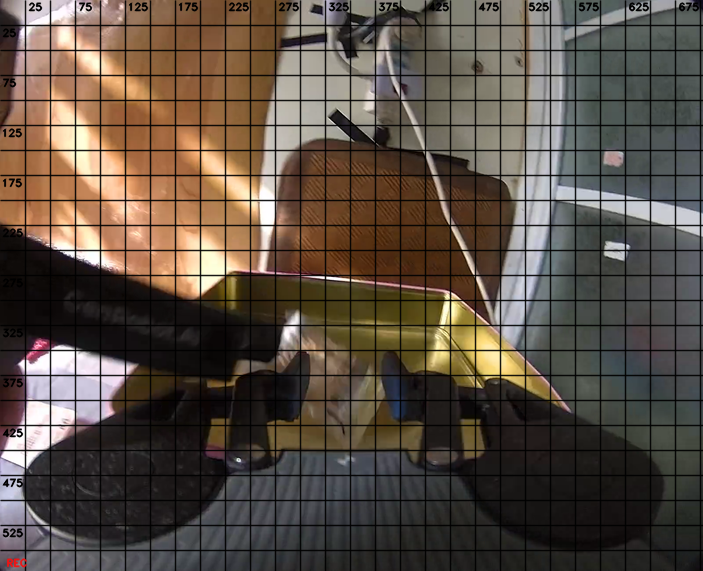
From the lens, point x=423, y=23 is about 395mm away.
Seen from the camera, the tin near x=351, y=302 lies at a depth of 445mm.
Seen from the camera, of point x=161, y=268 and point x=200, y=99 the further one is point x=161, y=268.
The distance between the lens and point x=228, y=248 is 473mm.
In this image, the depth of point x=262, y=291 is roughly 431mm.
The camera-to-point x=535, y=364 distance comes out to 444mm.
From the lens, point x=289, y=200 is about 444mm away.
